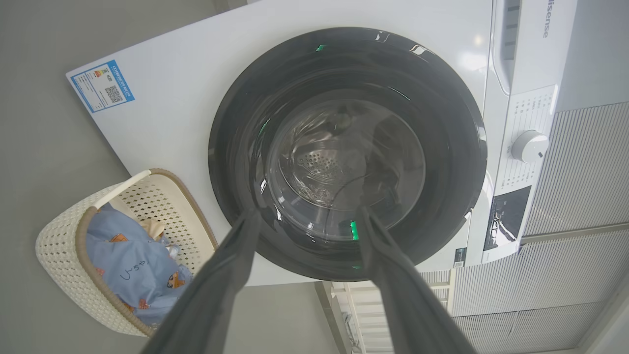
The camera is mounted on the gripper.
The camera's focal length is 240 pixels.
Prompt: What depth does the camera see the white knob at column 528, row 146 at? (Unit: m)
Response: 0.385 m

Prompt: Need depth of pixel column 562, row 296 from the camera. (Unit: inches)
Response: 57.4 in

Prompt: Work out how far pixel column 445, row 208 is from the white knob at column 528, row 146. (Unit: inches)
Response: 6.5 in

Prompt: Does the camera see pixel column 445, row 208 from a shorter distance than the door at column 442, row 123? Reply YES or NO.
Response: NO

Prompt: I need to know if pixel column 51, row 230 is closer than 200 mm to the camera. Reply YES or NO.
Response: NO

